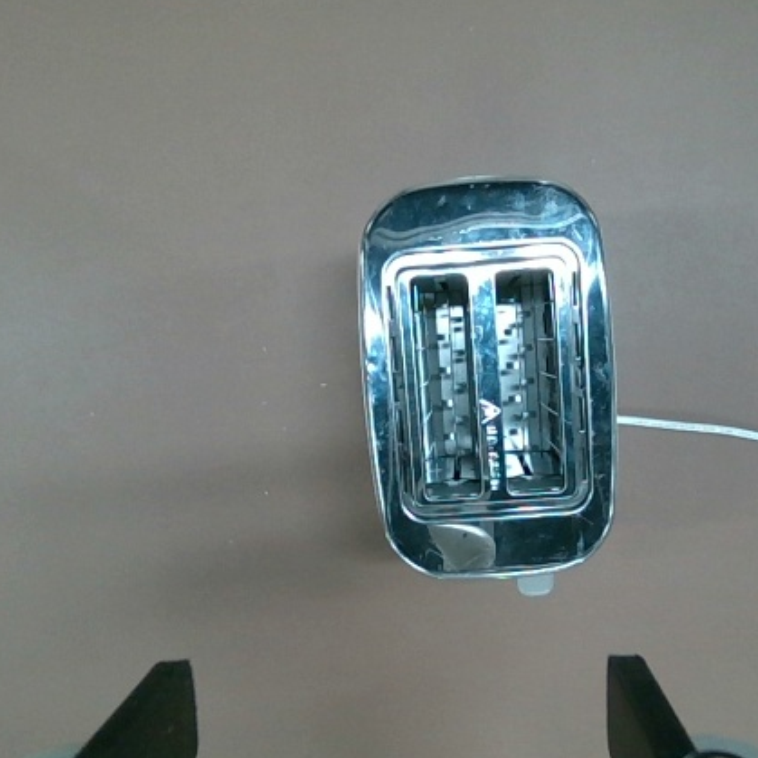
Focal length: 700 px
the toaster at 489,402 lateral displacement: Right: 1.5 in.
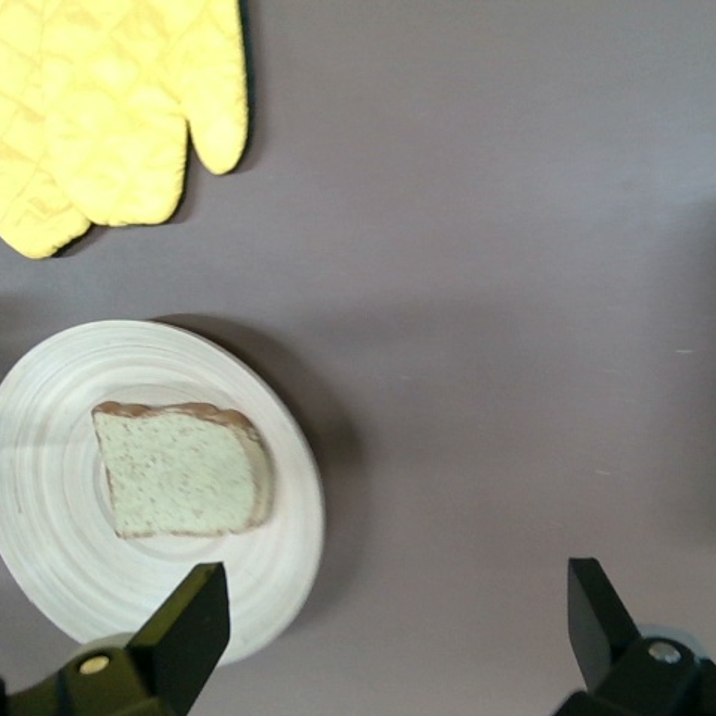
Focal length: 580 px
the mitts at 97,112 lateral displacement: Left: 9.2 in.
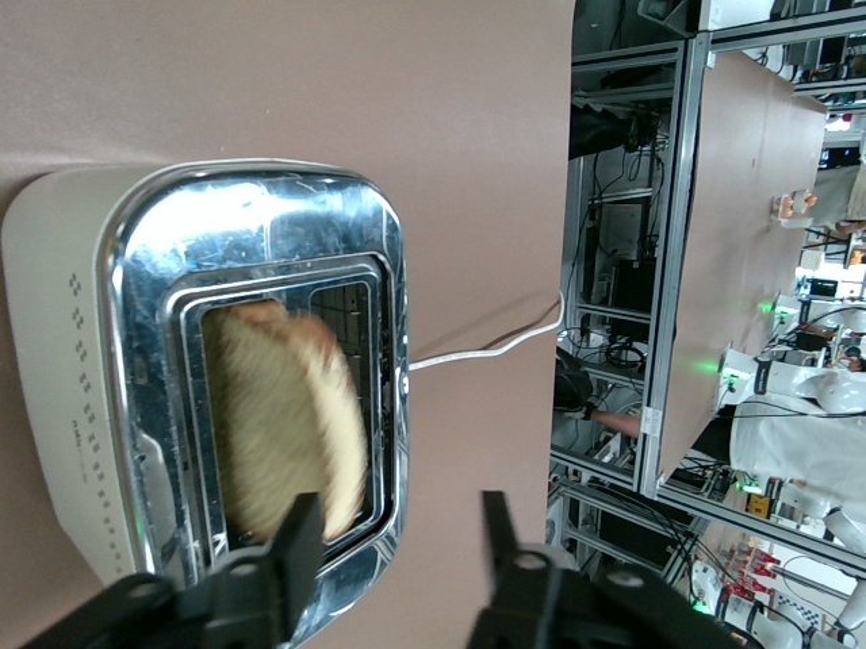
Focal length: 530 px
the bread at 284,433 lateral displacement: Left: 2.0 in.
